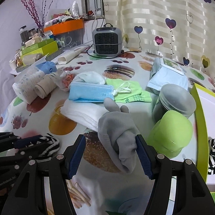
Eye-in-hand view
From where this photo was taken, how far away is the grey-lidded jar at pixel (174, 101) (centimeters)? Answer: ~12.9cm.
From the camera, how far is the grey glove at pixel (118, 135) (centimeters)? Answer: ~10.9cm.
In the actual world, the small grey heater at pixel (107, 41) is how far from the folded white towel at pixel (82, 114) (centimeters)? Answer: ~32.8cm.
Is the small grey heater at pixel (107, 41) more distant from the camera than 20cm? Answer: Yes.
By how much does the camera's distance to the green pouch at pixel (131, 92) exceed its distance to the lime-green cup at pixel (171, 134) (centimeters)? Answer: ~11.7cm.
